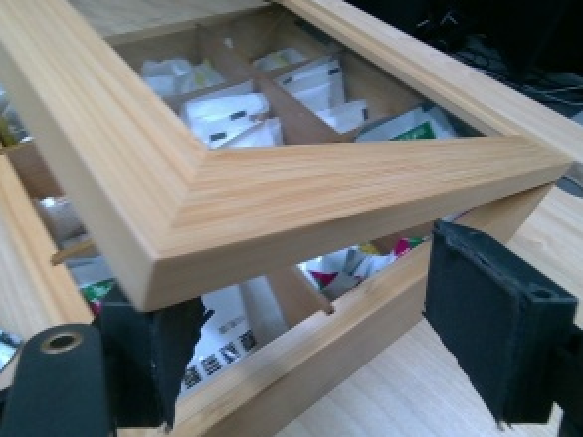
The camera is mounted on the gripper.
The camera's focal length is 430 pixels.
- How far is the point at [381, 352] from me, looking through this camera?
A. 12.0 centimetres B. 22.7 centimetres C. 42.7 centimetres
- B
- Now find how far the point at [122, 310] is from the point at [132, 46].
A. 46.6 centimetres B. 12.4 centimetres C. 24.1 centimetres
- C
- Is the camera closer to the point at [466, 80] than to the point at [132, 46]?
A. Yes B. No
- B
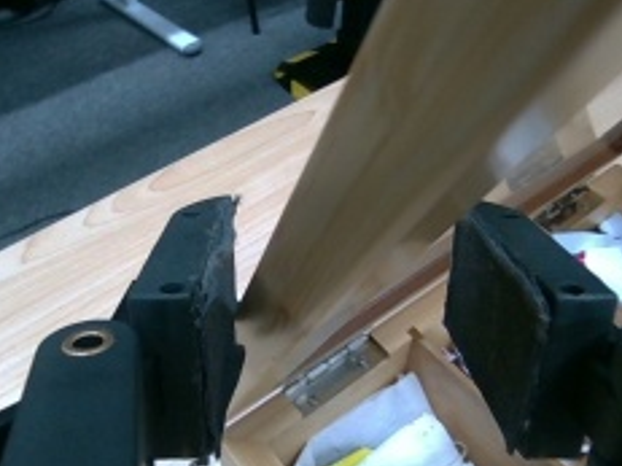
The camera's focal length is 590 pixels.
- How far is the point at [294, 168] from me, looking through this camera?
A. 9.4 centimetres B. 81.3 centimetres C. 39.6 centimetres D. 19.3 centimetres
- C
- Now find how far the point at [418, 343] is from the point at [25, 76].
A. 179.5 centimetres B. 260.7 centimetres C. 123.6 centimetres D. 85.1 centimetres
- A
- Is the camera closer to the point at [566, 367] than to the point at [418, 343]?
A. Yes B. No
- A
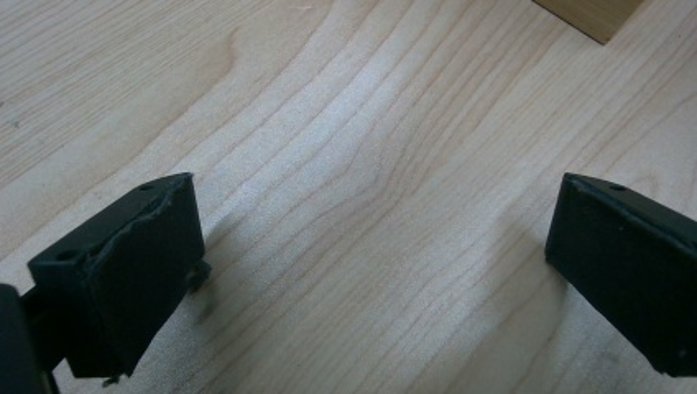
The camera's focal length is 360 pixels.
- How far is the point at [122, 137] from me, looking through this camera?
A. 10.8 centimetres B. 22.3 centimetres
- A
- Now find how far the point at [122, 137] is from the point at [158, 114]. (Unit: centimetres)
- 1.3 centimetres.
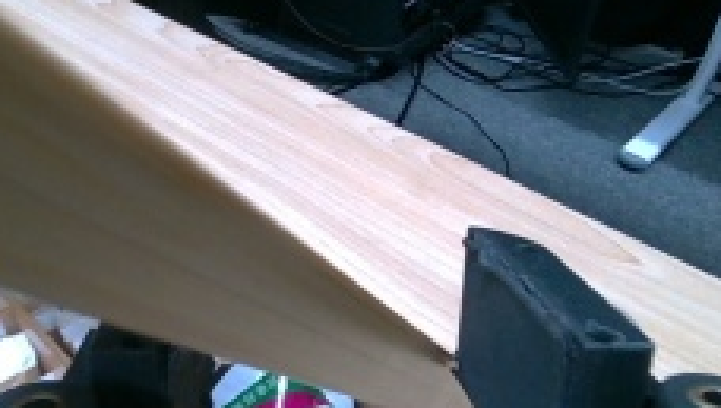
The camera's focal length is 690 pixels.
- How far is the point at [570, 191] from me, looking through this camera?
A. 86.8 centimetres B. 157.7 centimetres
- B
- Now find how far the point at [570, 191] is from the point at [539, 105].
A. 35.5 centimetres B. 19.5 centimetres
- A
